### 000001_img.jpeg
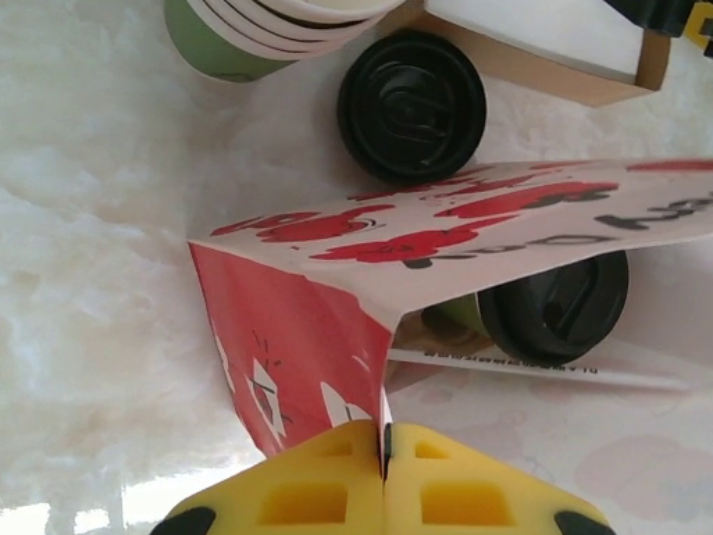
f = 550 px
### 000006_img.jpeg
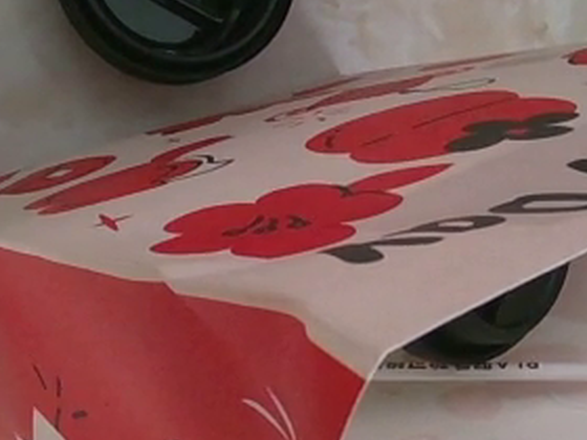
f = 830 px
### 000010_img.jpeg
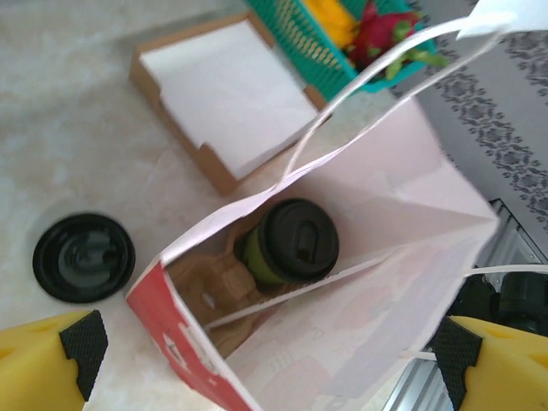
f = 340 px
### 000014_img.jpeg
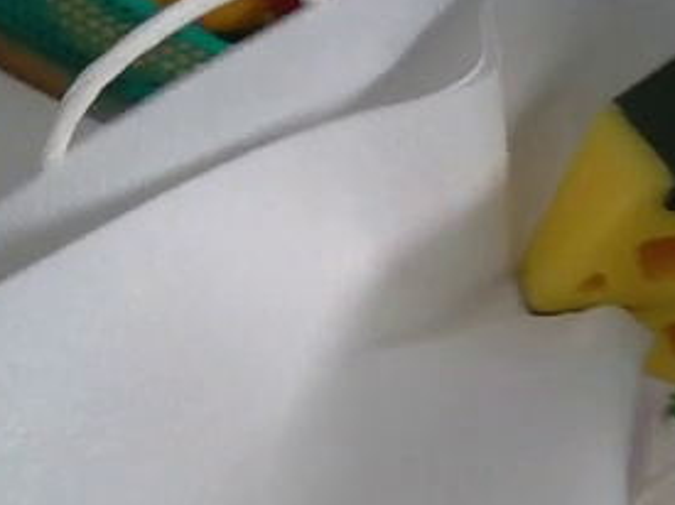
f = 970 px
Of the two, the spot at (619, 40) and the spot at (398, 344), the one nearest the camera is the spot at (398, 344).
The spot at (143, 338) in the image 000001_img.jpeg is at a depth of 30 centimetres.
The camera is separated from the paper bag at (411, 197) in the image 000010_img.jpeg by 28 centimetres.
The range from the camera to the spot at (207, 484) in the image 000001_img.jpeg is 32 centimetres.
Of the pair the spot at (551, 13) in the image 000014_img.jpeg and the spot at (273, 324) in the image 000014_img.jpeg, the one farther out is the spot at (551, 13) in the image 000014_img.jpeg.
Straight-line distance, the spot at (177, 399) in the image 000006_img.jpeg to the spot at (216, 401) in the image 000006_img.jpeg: 1 centimetre.
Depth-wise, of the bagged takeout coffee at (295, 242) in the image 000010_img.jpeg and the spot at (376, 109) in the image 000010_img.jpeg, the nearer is the bagged takeout coffee at (295, 242) in the image 000010_img.jpeg.
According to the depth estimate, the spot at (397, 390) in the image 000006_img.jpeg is 29 centimetres from the camera.
